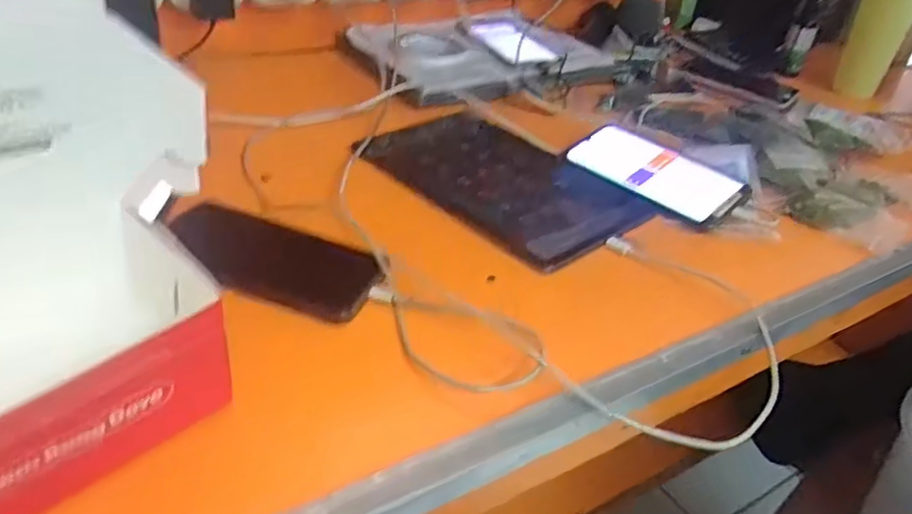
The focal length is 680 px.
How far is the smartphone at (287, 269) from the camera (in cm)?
48.2
